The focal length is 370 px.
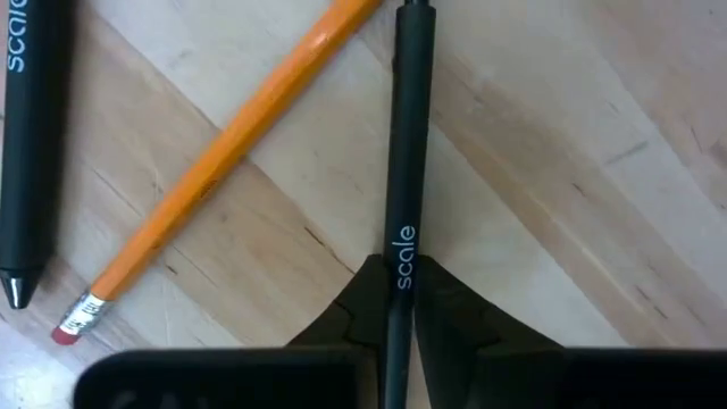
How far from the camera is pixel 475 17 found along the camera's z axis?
3.78 inches

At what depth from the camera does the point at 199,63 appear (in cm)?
9.5

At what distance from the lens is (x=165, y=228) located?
0.328 feet

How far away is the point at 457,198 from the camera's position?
0.347 ft

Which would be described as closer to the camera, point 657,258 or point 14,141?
point 14,141

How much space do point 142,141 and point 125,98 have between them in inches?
0.46

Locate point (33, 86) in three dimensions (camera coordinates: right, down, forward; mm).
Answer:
(-81, -29, 88)

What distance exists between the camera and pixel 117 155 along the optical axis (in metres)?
0.10

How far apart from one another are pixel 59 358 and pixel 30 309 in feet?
0.06

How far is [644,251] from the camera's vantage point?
0.369 ft

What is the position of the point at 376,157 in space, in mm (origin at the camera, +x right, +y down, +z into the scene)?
(3, -14, 102)

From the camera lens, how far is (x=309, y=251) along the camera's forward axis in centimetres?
10.7

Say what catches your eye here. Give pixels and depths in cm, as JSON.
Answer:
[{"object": "black pen", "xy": [403, 170], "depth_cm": 9.2}, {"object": "orange pencil", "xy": [217, 170], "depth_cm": 9.8}]

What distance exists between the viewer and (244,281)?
108 mm

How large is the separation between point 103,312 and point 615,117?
158 mm

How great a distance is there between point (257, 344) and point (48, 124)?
0.08 meters
